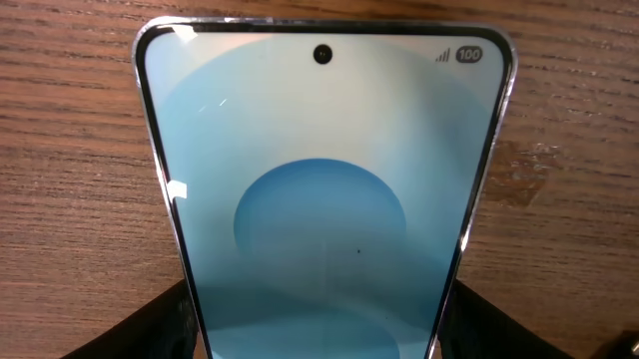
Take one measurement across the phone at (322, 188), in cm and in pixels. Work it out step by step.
True size ≈ 7.2 cm
Opposite edges: (161, 187), (479, 190)
Size in pixels = sqrt((479 - 161)^2 + (190 - 187)^2) = 318 px
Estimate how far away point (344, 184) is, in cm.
7.1
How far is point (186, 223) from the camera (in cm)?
7.6
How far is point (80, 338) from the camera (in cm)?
10.7
